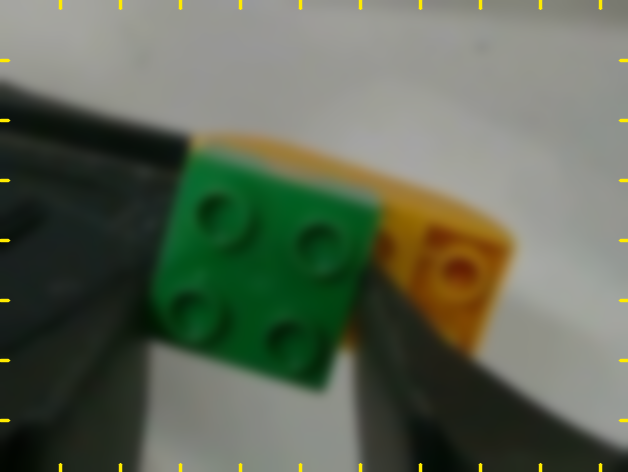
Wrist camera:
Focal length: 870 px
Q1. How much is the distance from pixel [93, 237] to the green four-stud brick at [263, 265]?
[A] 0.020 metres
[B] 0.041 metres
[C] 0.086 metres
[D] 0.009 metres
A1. B

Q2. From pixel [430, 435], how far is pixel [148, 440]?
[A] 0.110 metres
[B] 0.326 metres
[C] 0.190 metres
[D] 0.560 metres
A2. B

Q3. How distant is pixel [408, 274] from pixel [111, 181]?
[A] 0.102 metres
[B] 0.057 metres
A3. B

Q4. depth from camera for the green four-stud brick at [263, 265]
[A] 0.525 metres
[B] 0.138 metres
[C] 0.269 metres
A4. B

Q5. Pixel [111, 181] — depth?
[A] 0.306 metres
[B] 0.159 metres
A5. B

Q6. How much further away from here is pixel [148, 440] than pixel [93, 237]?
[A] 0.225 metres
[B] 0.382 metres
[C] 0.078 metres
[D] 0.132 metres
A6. A

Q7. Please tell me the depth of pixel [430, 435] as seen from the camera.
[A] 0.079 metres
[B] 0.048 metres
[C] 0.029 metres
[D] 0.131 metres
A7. A

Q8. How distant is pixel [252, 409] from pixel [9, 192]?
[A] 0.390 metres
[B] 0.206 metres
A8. B

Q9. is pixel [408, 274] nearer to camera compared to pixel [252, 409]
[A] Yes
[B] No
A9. A

